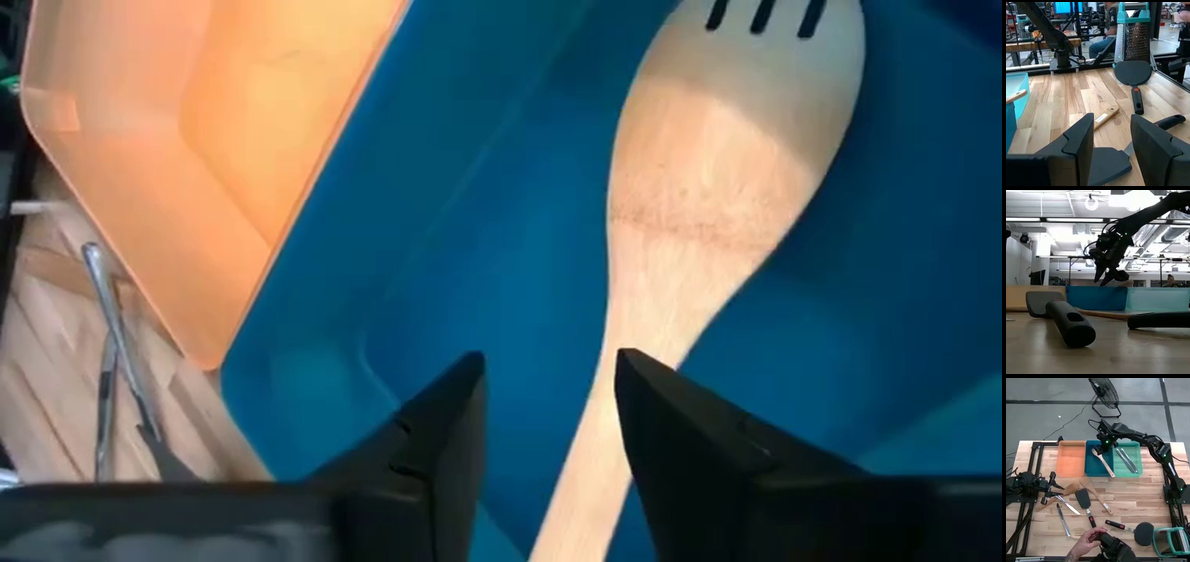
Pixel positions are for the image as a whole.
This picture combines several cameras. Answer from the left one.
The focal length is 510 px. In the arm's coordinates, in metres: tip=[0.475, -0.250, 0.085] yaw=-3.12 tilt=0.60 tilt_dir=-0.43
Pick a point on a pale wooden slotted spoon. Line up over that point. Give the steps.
Pale wooden slotted spoon: pixel (713, 205)
Spot straight below the gripper: (620, 334)
Offset right in the image ≈ 0.022 m
Offset up in the image ≈ 0.036 m
Image right, in the arm's axes = (cos(yaw), sin(yaw)) = (cos(-3.12), sin(-3.12)) = (-1.000, -0.022)
Image up, in the arm's axes = (-sin(yaw), cos(yaw)) = (0.022, -1.000)
Move = offset right · image right + offset up · image up = 0.022 · (-1.000, -0.022) + 0.036 · (0.022, -1.000) = (-0.021, -0.036) m
Target = tip + move = (0.475, -0.250) + (-0.021, -0.036) = (0.454, -0.286) m
Distance to move = √((-0.021)² + (-0.036)²) = 0.042 m
Lined up before moving (within 0.02 m)? 0.042 ≥ 0.02, so no
